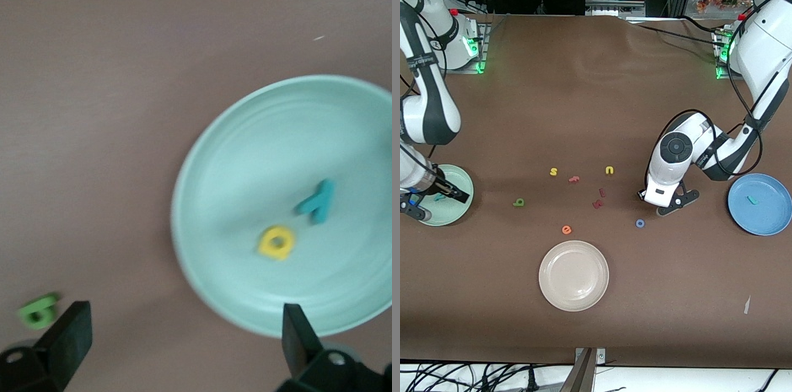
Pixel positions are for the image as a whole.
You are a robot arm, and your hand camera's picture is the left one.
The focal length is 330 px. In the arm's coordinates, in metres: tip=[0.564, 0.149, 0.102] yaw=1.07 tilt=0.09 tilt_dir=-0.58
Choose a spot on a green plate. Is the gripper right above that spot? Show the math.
Green plate: pixel (217, 199)
Where the gripper would land: (196, 247)
Gap right in the image ~ 0.017 m
Gap up in the image ~ 0.034 m
Image right, in the arm's axes = (cos(yaw), sin(yaw)) = (cos(1.07), sin(1.07)) = (0.480, 0.877)
Image up, in the arm's axes = (-sin(yaw), cos(yaw)) = (-0.877, 0.480)
Move = gap right * image right + gap up * image up = 0.017 * (0.480, 0.877) + 0.034 * (-0.877, 0.480) = (-0.022, 0.031) m
New position = tip + move = (0.564, 0.149) + (-0.022, 0.031) = (0.542, 0.180) m
Length of the move = sqrt((-0.022)**2 + 0.031**2) = 0.038 m
Lined up (within 0.02 m)? 0.038 >= 0.02, so no
